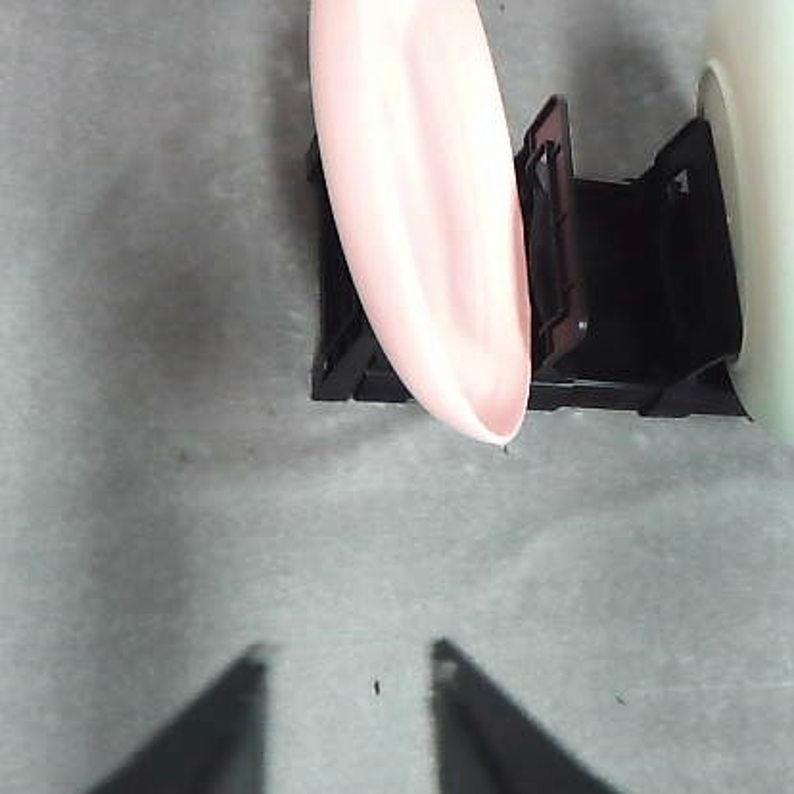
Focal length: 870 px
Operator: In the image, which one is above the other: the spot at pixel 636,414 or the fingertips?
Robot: the spot at pixel 636,414
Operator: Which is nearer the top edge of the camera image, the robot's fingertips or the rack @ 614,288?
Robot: the rack @ 614,288
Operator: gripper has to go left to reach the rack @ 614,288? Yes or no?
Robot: no
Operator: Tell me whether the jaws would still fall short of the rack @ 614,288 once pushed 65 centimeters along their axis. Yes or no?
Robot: no
